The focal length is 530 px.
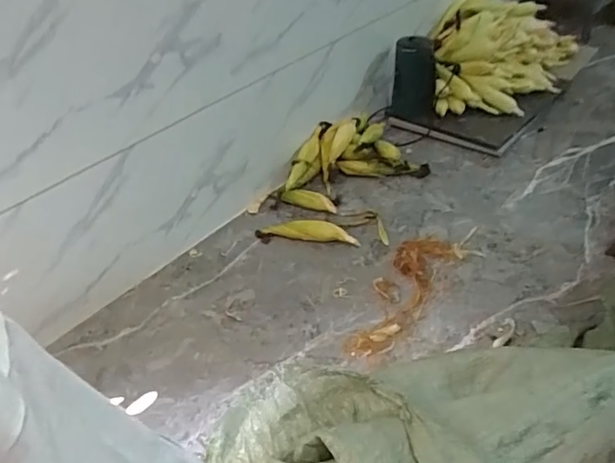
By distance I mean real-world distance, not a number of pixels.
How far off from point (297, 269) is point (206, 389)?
49.2 cm

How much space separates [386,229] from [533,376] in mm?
976

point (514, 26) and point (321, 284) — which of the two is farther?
point (514, 26)

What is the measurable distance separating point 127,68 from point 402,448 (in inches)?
46.74

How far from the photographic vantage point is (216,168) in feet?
5.483

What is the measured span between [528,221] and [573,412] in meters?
1.036

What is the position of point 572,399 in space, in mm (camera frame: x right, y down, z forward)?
(358, 227, 709)

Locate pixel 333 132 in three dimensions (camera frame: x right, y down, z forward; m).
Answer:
(0.098, -0.375, 2.012)

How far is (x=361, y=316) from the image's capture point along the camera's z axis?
137.7cm

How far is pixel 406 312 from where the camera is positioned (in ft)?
4.525

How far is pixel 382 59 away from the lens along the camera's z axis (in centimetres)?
212.1

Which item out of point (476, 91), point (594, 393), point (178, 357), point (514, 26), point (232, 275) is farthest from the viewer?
point (514, 26)

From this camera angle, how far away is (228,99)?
159.6cm

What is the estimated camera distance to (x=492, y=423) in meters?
0.701

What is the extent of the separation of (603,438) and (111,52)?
1338 mm

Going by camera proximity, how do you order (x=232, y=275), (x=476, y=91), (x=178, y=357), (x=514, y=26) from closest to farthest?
(x=178, y=357)
(x=232, y=275)
(x=476, y=91)
(x=514, y=26)

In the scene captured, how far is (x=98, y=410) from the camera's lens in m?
0.275

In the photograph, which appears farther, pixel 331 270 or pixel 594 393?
pixel 331 270

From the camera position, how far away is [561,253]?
1500 mm

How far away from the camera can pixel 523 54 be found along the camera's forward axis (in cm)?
230.5

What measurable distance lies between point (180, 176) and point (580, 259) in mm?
1166

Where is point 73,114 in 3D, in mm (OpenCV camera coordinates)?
(-568, -284, 1285)

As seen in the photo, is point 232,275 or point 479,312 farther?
point 232,275
